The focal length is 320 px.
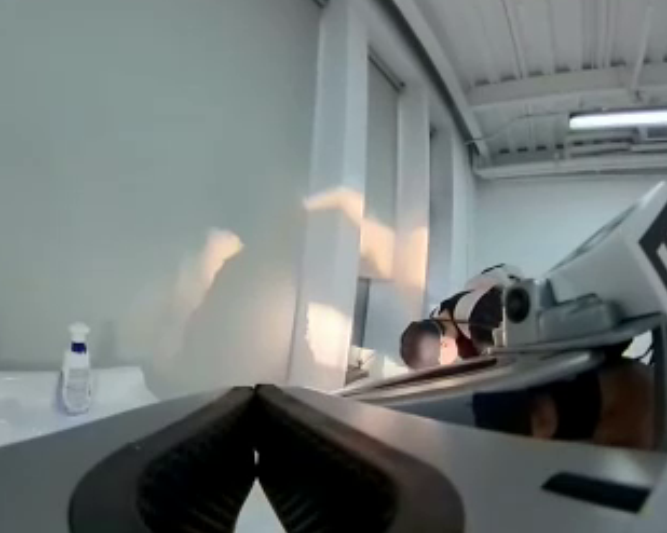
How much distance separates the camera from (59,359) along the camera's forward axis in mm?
575

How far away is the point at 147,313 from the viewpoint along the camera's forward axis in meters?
0.779

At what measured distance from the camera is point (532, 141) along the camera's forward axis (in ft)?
11.894

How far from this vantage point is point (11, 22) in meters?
0.379

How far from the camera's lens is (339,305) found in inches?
52.53

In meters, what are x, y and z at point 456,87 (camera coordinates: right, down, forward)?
(1.048, -1.410, 2.432)

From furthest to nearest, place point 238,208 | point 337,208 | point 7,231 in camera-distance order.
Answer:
point 337,208 > point 238,208 > point 7,231

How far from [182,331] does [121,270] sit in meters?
0.265

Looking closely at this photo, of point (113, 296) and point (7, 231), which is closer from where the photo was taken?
point (7, 231)

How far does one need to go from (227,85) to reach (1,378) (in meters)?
1.046

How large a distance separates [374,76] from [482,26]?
0.920 meters

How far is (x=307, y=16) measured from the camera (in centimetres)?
134.5

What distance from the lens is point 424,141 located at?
7.261 feet

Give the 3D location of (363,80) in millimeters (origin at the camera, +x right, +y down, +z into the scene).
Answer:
(178, -894, 1465)

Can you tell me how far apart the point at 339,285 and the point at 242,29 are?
1.073m

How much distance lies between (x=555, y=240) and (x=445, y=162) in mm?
1730

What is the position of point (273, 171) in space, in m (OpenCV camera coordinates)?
(-0.221, -0.360, 1.180)

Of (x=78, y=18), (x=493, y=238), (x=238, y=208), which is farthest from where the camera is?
(x=493, y=238)

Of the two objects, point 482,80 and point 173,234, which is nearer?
point 173,234

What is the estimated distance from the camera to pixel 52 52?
0.480 meters

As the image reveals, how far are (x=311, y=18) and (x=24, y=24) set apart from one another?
4.395ft

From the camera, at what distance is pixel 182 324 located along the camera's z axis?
87.7 cm

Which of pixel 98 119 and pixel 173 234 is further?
pixel 173 234
